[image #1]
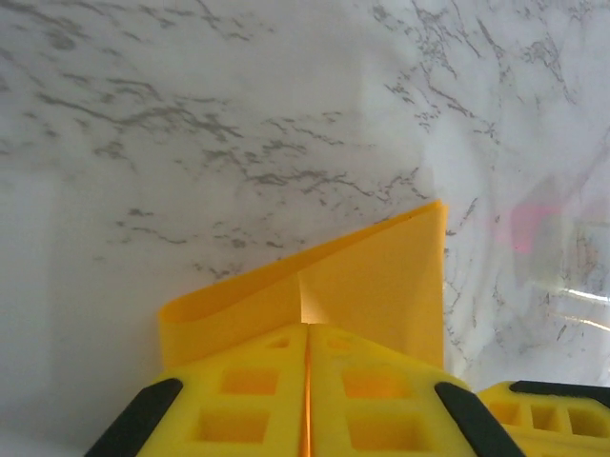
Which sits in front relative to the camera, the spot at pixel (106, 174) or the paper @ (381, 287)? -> The spot at pixel (106, 174)
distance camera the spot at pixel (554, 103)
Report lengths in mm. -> 170 millimeters
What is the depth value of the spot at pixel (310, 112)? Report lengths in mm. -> 85 millimeters
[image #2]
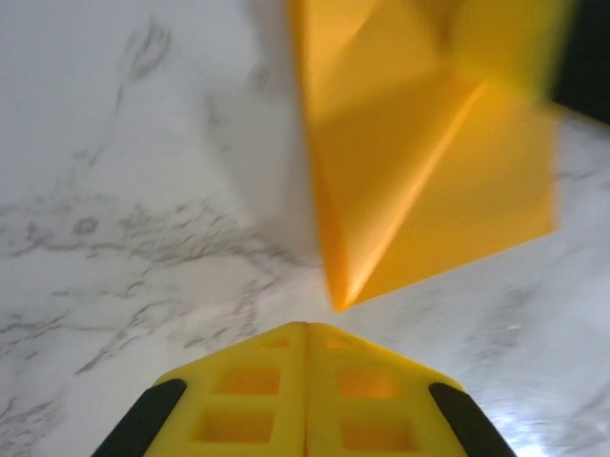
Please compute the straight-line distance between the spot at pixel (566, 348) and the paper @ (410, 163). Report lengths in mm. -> 136 millimeters
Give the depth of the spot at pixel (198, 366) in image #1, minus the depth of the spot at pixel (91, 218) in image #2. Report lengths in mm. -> -22 millimeters
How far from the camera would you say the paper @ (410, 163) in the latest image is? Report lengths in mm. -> 114 millimeters
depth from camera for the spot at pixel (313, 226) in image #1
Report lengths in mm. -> 91 millimeters
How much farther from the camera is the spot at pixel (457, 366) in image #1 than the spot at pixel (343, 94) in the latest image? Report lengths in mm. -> 46 millimeters
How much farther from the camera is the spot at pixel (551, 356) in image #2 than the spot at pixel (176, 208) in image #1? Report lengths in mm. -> 104 millimeters
